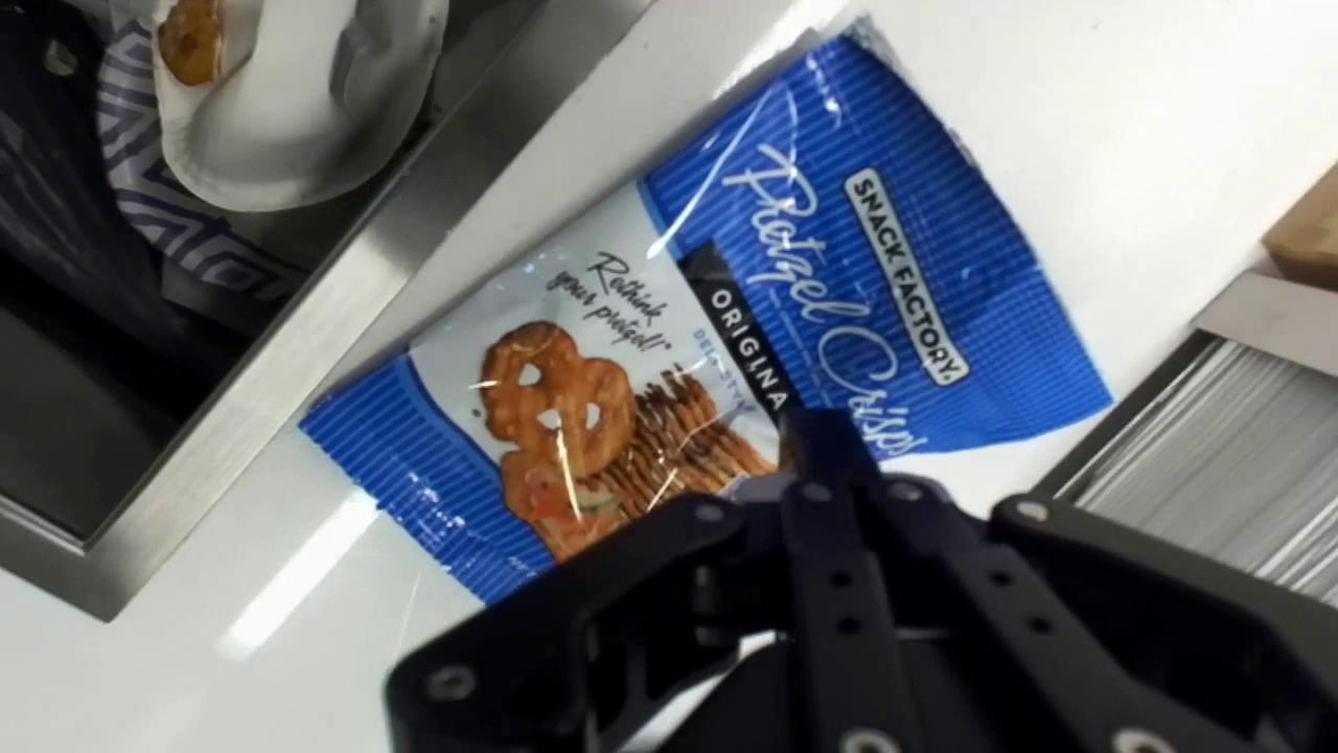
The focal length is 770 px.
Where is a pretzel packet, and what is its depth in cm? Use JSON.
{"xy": [801, 273], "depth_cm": 19.5}
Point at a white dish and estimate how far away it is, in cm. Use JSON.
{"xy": [285, 132], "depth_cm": 30.5}
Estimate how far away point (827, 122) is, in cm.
18.4
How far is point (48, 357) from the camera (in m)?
0.258
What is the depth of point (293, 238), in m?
0.396
